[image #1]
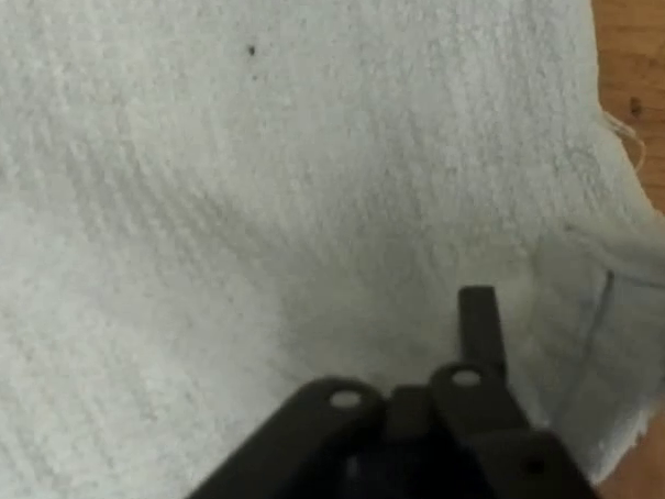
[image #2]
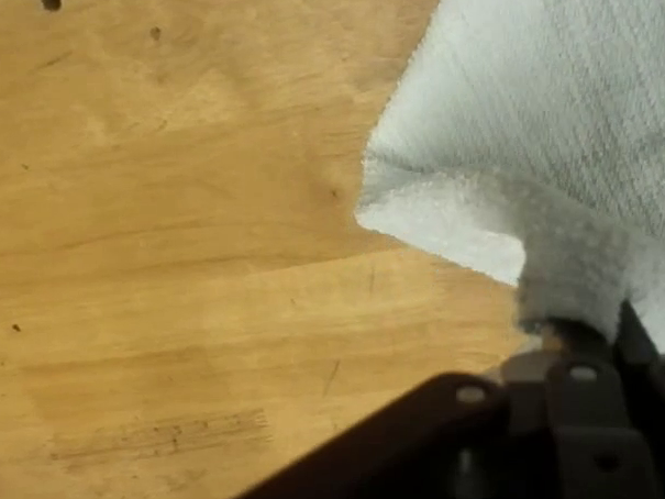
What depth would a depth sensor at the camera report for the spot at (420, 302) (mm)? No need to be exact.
About 391 mm from the camera.
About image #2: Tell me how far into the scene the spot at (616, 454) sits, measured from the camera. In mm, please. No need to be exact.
The depth is 96 mm.
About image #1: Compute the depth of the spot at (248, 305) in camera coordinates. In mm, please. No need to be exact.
Depth: 194 mm.
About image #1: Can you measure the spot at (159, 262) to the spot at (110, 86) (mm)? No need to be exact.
Just about 41 mm.
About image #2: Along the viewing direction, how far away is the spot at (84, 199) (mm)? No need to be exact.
It's 413 mm away.
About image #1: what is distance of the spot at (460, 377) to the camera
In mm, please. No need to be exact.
The camera is 125 mm from the spot at (460, 377).
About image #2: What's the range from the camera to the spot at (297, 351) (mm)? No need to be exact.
Roughly 421 mm.
